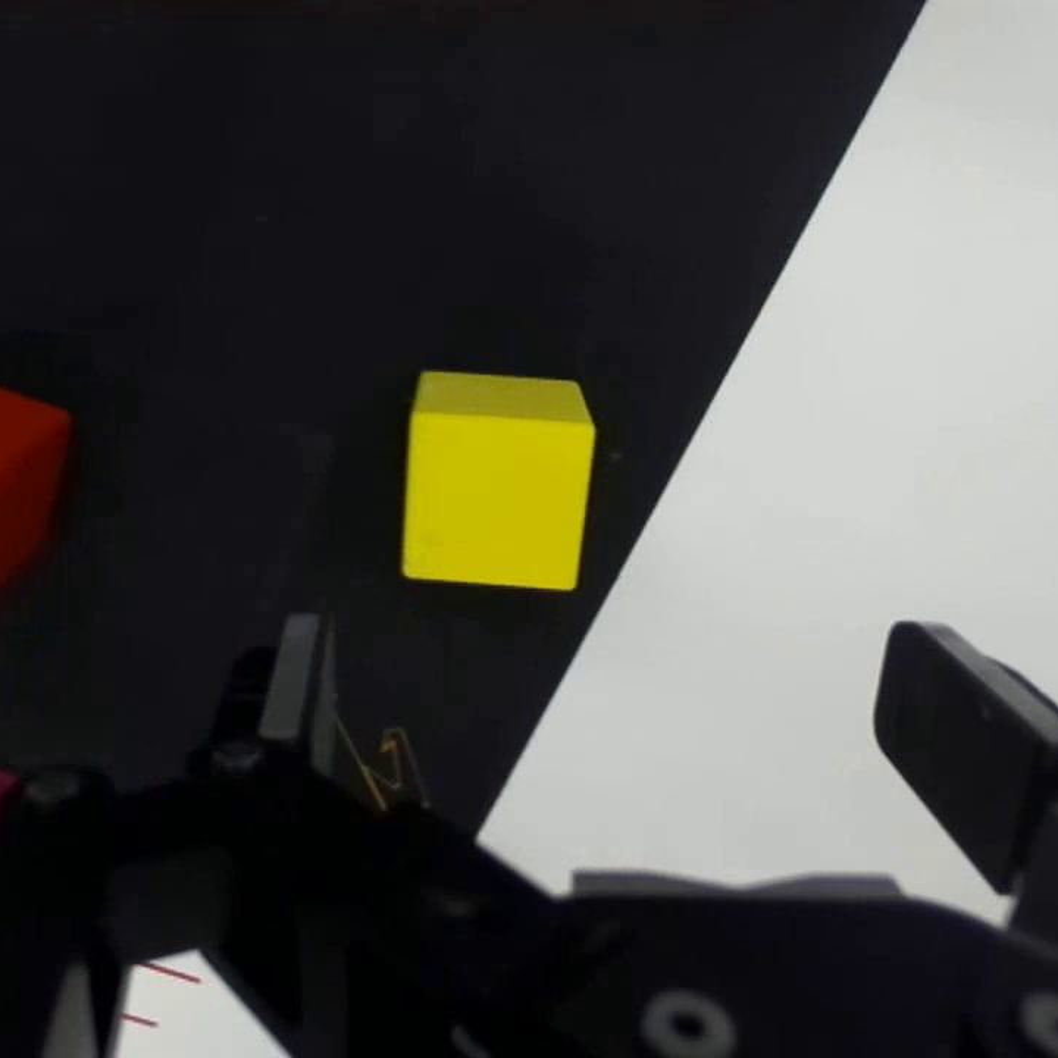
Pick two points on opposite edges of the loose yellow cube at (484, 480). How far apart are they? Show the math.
Physical size ~ 5.0 cm
Edges: (405, 474), (589, 488)
Size in the image = sqrt((589 - 405)**2 + (488 - 474)**2) = 185 px
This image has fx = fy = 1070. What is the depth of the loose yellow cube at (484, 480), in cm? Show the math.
Distance from the camera = focal length * physical size / size in the image = 1070 * 5.0 / 185 = 28.9 cm
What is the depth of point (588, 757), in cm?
39.6
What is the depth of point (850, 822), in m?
0.399
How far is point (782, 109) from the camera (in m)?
0.304
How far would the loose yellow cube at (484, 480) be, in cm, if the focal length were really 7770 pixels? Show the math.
Distance from the camera = focal length * physical size / size in the image = 7770 * 5.0 / 185 = 210.0 cm
